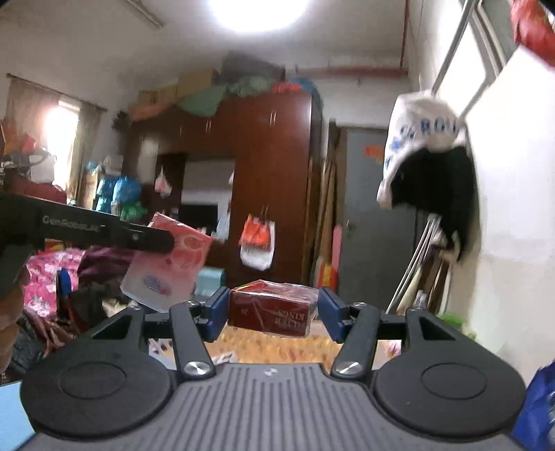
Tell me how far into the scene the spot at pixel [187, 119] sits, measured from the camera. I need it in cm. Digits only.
282
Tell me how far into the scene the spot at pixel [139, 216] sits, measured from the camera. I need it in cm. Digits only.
288
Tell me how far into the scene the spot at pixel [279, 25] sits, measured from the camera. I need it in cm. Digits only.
218
